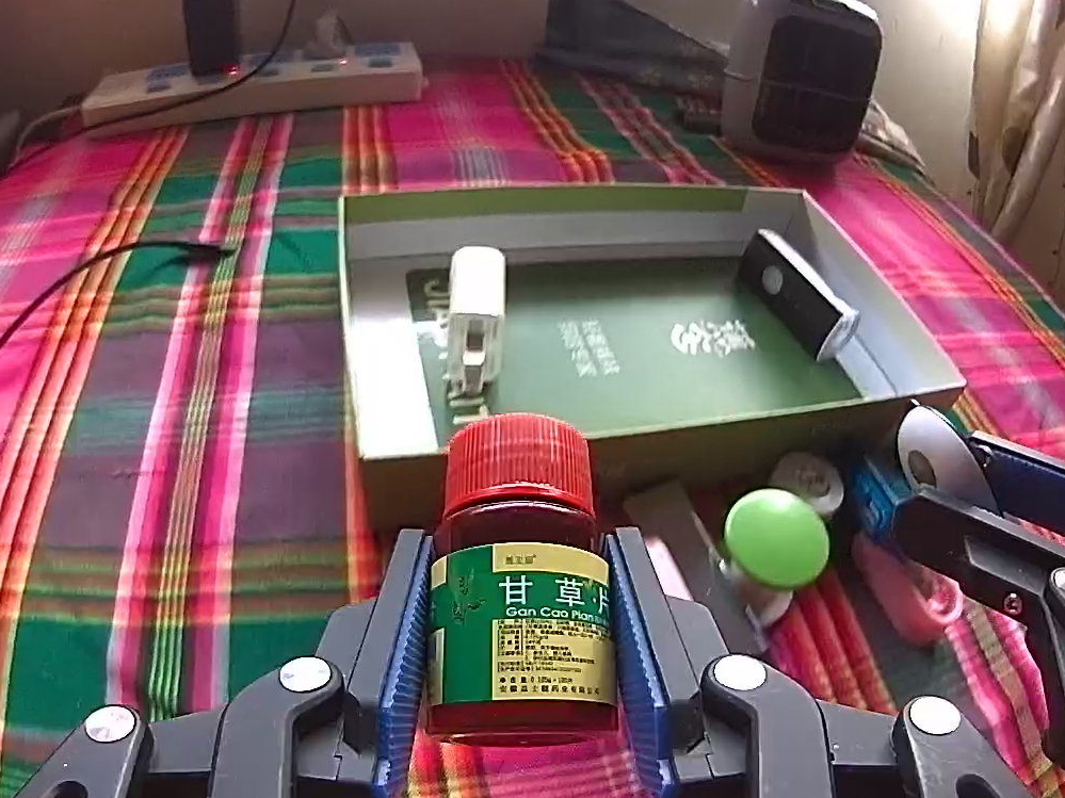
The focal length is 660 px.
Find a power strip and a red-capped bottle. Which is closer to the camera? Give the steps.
Power strip: pixel (375, 70), depth ≈ 42.7 cm
Red-capped bottle: pixel (523, 657), depth ≈ 9.1 cm
Compare the depths: 9.1 < 42.7
Closer: red-capped bottle
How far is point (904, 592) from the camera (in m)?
0.183
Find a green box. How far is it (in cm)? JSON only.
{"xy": [635, 340], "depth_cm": 27.5}
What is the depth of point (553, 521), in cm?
10.8
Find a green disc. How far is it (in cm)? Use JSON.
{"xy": [772, 532], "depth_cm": 17.7}
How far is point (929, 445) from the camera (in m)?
0.133
